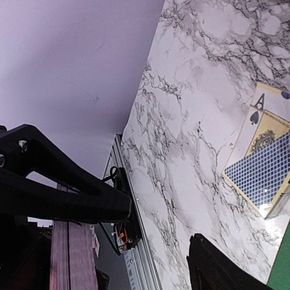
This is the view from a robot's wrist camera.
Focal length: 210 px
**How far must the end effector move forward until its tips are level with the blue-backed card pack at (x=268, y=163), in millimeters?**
46

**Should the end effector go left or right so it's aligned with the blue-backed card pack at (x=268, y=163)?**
right

